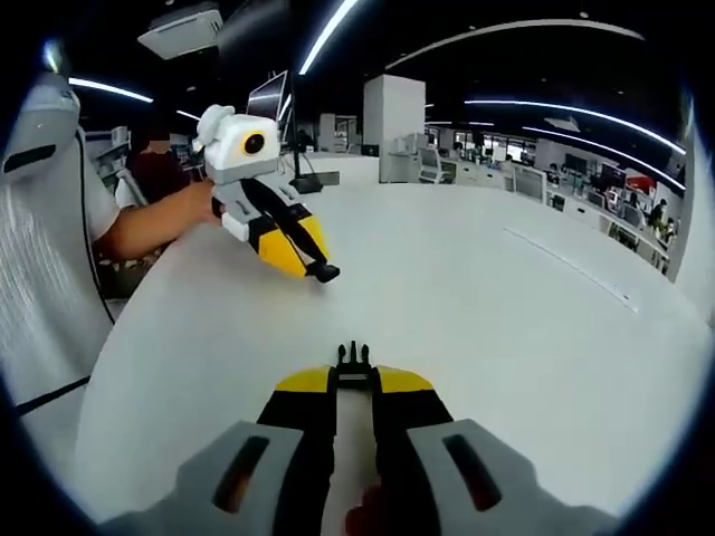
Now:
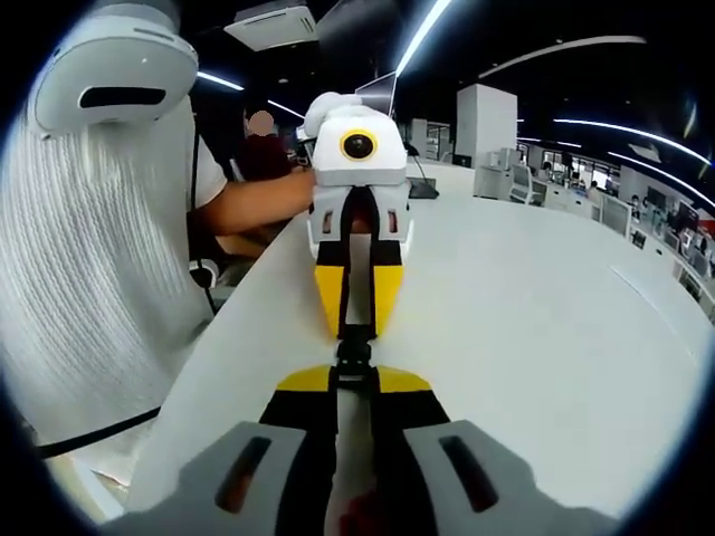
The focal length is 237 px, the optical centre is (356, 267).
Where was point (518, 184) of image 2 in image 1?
[427, 166]
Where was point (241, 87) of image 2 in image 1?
[151, 99]
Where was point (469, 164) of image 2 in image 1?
[377, 153]
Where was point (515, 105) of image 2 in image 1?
[423, 91]
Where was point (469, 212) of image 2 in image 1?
[350, 198]
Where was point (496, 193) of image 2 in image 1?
[406, 177]
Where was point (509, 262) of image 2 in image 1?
[376, 240]
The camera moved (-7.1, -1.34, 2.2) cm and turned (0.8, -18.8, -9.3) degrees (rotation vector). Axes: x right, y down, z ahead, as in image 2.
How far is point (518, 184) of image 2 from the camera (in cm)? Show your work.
Same point in image 1: (427, 166)
Lens distortion: too large to triangulate
Depth ≈ 267.3 cm
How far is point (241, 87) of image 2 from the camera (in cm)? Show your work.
Same point in image 1: (151, 99)
Lens distortion: too large to triangulate
Depth ≈ 355.5 cm
